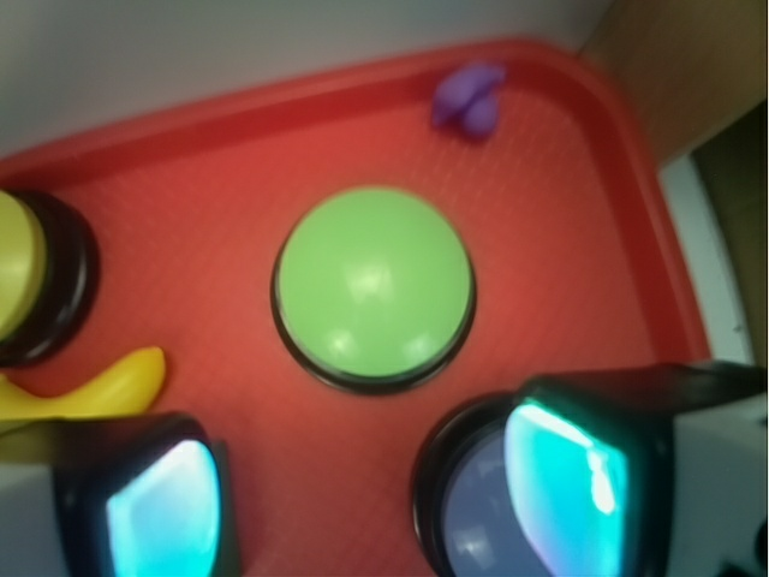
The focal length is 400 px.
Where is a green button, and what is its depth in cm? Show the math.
Location: (374, 285)
Endpoints: (310, 366), (436, 211)
Span in the image = √((436 - 310)² + (366 - 211)²) = 200 px
Real span ≈ 7.4 cm
Depth = focal length · real span / span in the image = 400 · 7.4 / 200 = 14.8 cm
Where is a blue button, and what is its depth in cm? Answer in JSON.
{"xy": [481, 517], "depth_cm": 13.4}
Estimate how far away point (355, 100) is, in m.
0.186
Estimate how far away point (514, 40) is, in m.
0.185
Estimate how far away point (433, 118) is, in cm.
18.5
